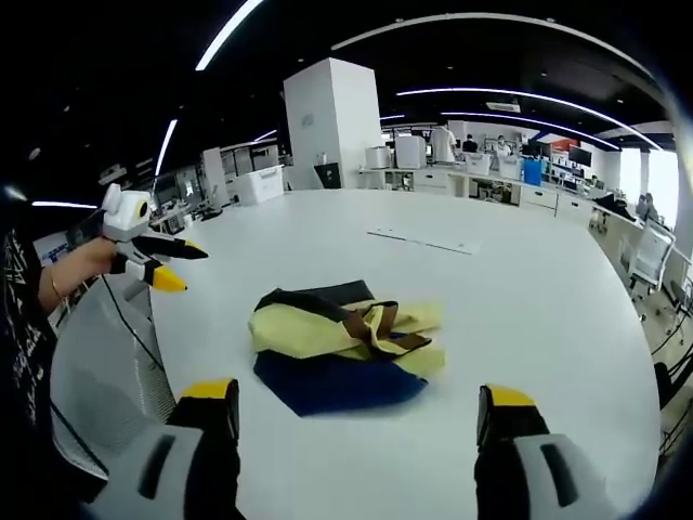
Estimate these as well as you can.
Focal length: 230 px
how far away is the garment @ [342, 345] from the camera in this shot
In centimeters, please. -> 23.0
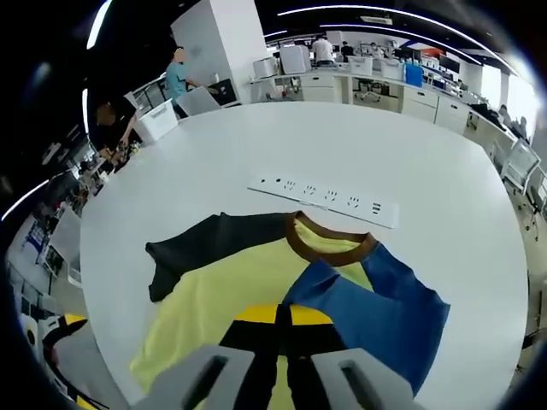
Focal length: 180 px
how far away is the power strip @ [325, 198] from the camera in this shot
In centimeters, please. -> 31.6
